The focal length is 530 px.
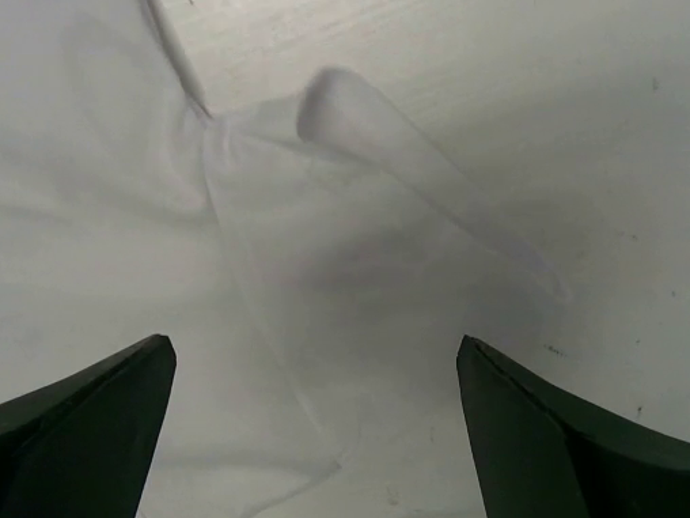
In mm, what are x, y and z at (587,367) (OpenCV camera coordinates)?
(112, 50, 242)

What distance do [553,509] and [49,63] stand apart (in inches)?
9.29

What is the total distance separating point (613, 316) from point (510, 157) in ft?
0.282

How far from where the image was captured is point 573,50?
198mm

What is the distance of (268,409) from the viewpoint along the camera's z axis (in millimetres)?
268

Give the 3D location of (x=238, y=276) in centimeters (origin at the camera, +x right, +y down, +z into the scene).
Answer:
(-4.9, 0.8, 24.3)

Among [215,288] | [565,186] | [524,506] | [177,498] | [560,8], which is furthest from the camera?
[177,498]

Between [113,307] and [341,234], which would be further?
[113,307]

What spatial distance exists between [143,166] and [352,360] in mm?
128

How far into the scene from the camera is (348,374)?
25.6 centimetres

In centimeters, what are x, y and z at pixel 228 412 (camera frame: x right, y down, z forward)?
(-6.0, 8.0, 27.1)

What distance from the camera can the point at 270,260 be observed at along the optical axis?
9.39 inches

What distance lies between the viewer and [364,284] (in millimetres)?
238

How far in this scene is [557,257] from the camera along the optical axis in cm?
22.5

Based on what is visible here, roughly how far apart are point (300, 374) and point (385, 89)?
0.449 ft

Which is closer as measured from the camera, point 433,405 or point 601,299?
point 601,299

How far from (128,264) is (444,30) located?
0.169 metres

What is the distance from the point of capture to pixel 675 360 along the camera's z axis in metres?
0.237

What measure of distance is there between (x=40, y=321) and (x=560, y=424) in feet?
0.846

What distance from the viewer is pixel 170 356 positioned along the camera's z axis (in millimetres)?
149

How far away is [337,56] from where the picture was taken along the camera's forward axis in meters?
0.206

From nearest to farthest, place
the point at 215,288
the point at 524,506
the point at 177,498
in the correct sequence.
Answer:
the point at 524,506, the point at 215,288, the point at 177,498
